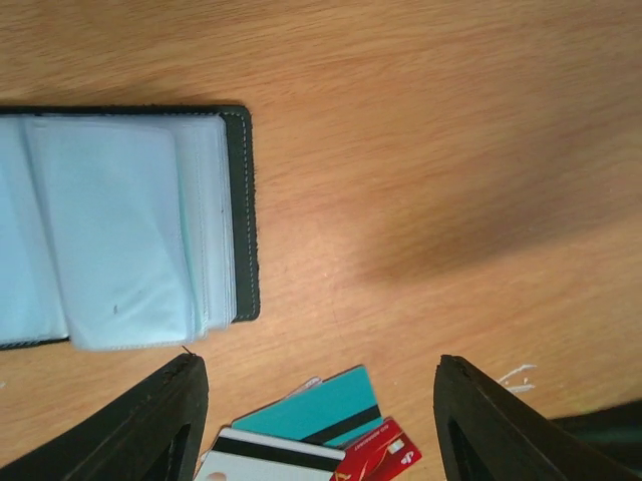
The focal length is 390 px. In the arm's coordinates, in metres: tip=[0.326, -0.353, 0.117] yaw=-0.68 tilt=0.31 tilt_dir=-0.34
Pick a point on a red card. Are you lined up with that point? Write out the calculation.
Red card: pixel (382, 453)
Spot straight below the gripper: (259, 237)
Gap right in the picture ≈ 0.078 m
Gap up in the picture ≈ -0.167 m
Picture right, in the arm's axes = (cos(yaw), sin(yaw)) = (cos(-0.68), sin(-0.68)) = (0.778, -0.629)
Picture up, in the arm's axes = (-sin(yaw), cos(yaw)) = (0.629, 0.778)
Move = gap right × picture right + gap up × picture up = 0.078 × (0.778, -0.629) + (-0.167) × (0.629, 0.778) = (-0.044, -0.179) m
Goal = tip + move = (0.326, -0.353) + (-0.044, -0.179) = (0.282, -0.532) m
Length of the move = √((-0.044)² + (-0.179)²) = 0.184 m
Lined up (within 0.02 m)? 0.184 ≥ 0.02, so no
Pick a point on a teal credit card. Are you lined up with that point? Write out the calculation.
Teal credit card: pixel (335, 411)
Spot straight below the gripper: (259, 237)
Gap right in the picture ≈ 0.042 m
Gap up in the picture ≈ -0.120 m
Picture right, in the arm's axes = (cos(yaw), sin(yaw)) = (cos(-0.68), sin(-0.68)) = (0.778, -0.629)
Picture up, in the arm's axes = (-sin(yaw), cos(yaw)) = (0.629, 0.778)
Move = gap right × picture right + gap up × picture up = 0.042 × (0.778, -0.629) + (-0.120) × (0.629, 0.778) = (-0.043, -0.120) m
Goal = tip + move = (0.326, -0.353) + (-0.043, -0.120) = (0.283, -0.473) m
Length of the move = √((-0.043)² + (-0.120)²) = 0.127 m
Lined up (within 0.02 m)? 0.127 ≥ 0.02, so no
